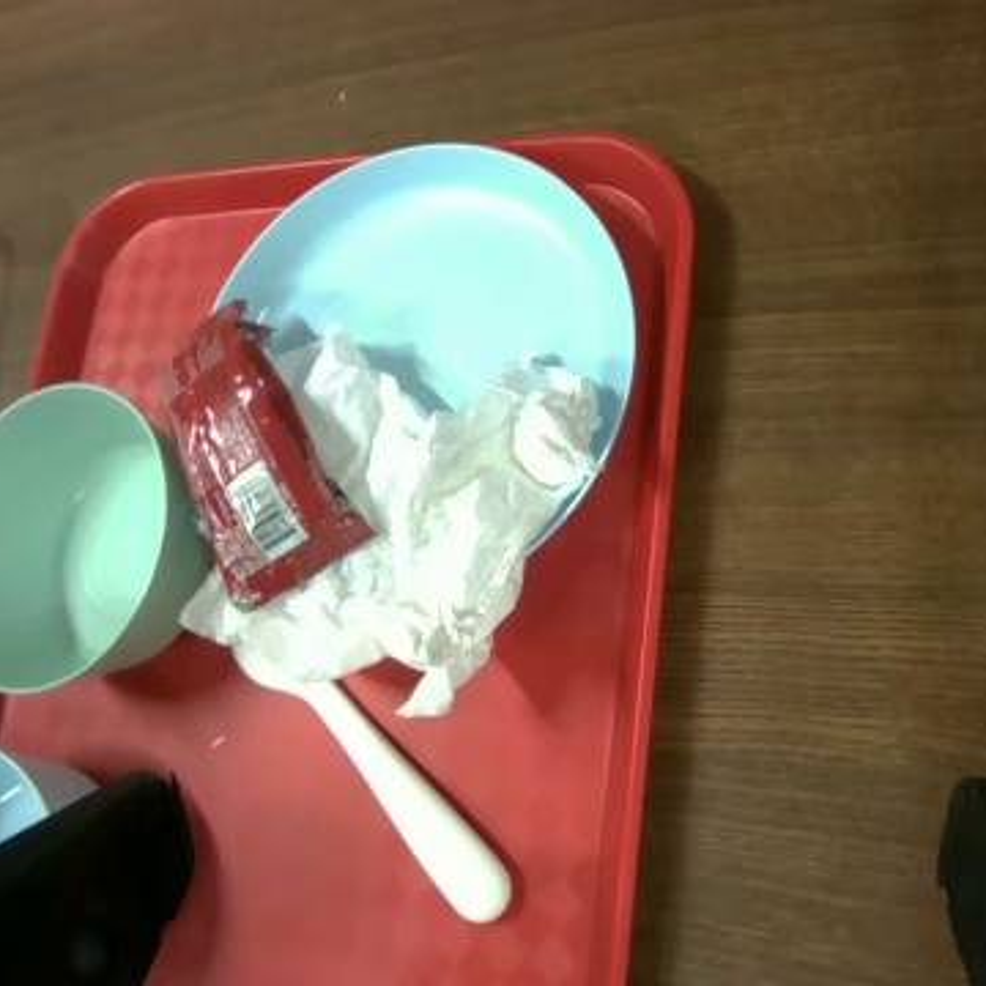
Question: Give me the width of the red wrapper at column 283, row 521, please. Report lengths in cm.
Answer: It measures about 4.7 cm.

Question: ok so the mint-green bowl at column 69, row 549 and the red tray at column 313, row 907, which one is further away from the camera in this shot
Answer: Farther: the mint-green bowl

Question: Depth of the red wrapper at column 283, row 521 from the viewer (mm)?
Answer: Depth: 310 mm.

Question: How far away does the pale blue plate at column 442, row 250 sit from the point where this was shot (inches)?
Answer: About 14.1 in.

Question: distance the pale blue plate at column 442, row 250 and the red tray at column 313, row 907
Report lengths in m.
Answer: Roughly 0.252 m.

